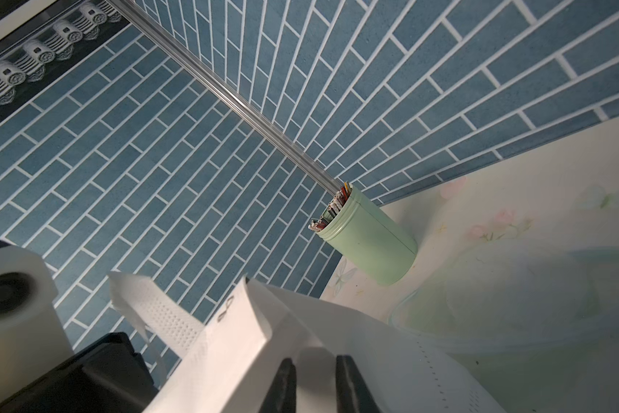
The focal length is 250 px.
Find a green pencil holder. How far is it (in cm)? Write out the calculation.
Location: (362, 233)
Endpoints: (338, 212), (408, 270)
Size in the image = √((408 − 338)² + (270 − 212)²) = 91 px
Real size ≈ 15.9 cm
Distance = focal length × real size ÷ size in the image = 250 × 15.9 ÷ 91 = 43.7 cm
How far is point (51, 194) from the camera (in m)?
0.574
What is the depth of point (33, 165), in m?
0.570
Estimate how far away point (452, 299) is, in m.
0.322
